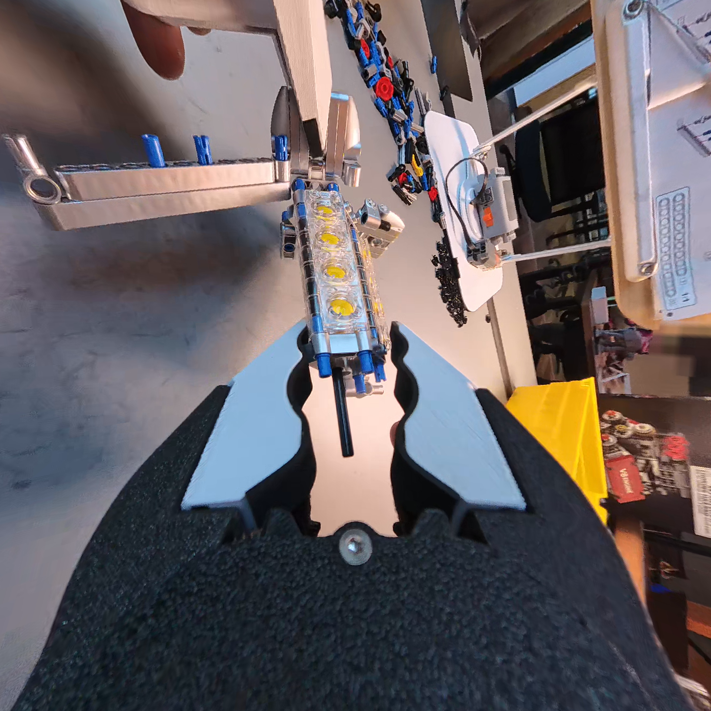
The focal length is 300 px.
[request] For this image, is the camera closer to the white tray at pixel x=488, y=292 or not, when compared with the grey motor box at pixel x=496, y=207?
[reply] no
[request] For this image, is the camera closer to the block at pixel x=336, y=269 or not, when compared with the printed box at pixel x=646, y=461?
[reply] yes
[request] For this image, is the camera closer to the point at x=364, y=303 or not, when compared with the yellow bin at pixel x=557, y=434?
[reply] yes
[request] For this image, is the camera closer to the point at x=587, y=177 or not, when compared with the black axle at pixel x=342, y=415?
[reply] no
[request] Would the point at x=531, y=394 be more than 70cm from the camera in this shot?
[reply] no
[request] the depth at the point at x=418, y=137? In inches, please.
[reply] 11.8in
